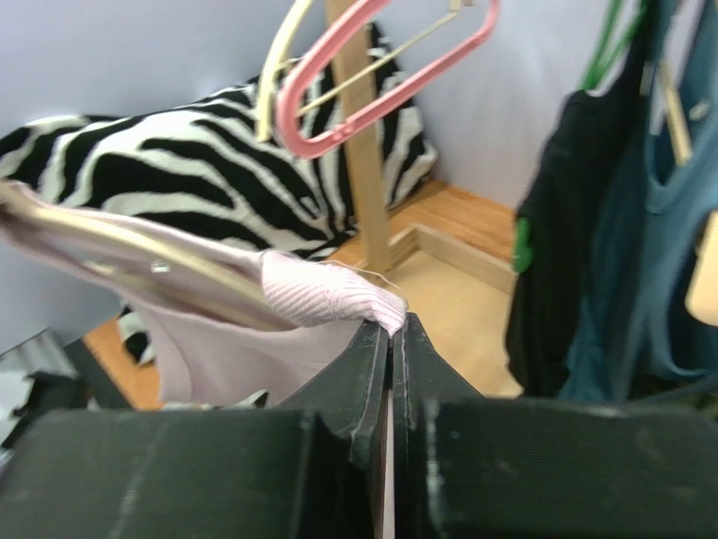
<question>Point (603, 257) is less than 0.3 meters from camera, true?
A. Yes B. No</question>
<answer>B</answer>
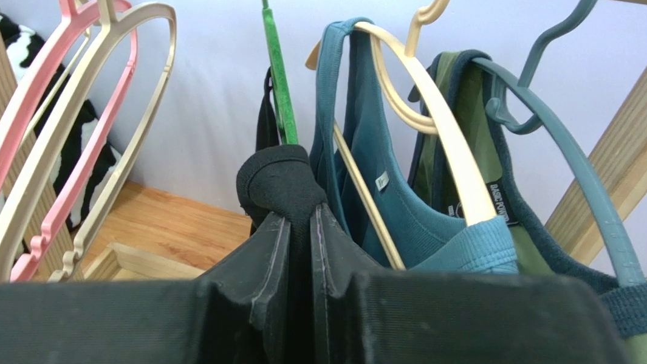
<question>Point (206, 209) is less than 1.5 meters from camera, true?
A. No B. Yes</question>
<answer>B</answer>
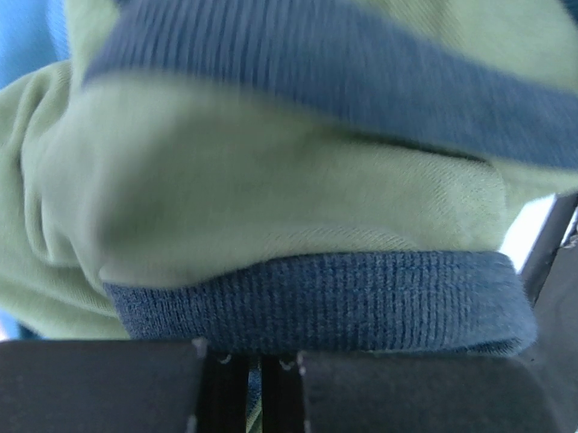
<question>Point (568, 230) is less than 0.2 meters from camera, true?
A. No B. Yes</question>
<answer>A</answer>
